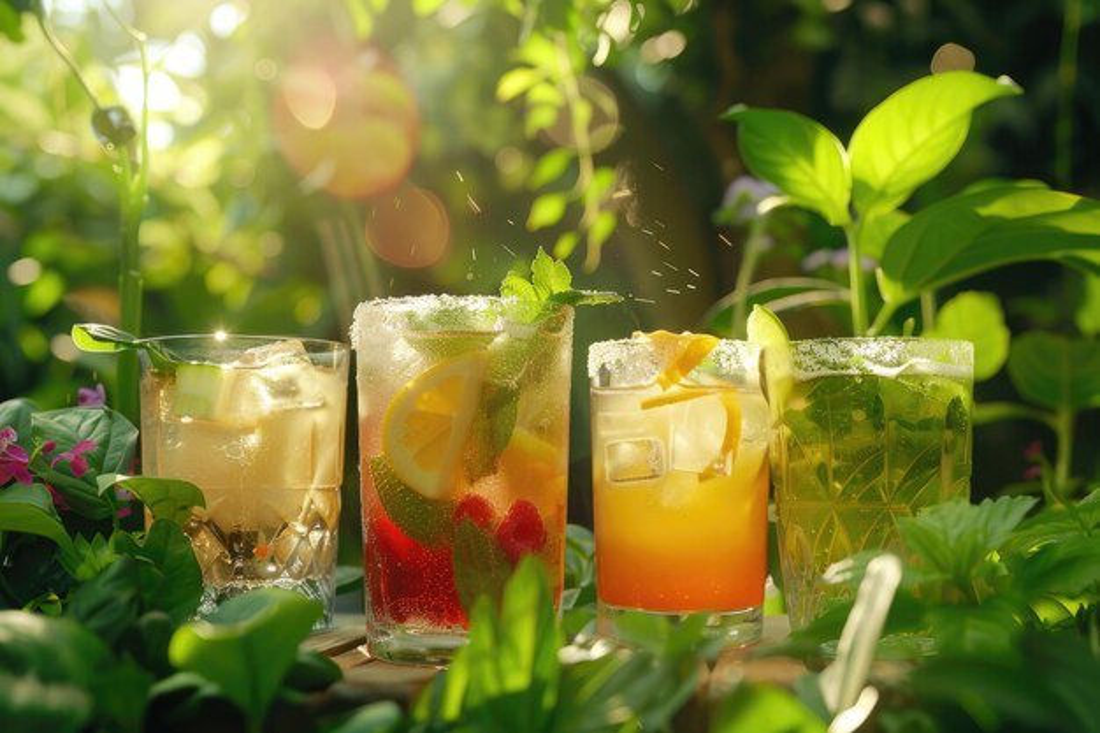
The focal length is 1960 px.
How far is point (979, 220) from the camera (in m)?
0.810
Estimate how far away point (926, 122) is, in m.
0.812
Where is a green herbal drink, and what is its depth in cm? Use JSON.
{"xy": [861, 450], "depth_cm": 74.8}
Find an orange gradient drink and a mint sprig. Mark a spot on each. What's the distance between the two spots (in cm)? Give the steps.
Orange gradient drink: pixel (680, 480), depth ≈ 76.1 cm
Mint sprig: pixel (549, 289), depth ≈ 72.4 cm
Offset across the image ≈ 8.9 cm
Depth offset = 76.1 - 72.4 = 3.7 cm
Total distance = √(offset across the image² + depth offset²) = √(8.9² + 3.7²) = 9.6 cm
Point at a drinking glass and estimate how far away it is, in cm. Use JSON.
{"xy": [455, 461], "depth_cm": 71.6}
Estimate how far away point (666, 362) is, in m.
0.755
